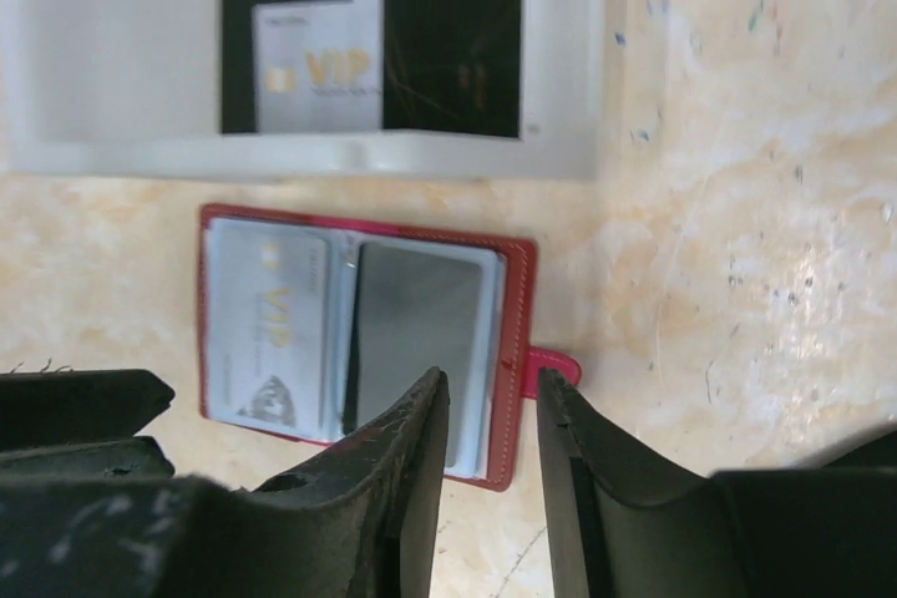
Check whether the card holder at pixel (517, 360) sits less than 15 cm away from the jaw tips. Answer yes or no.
yes

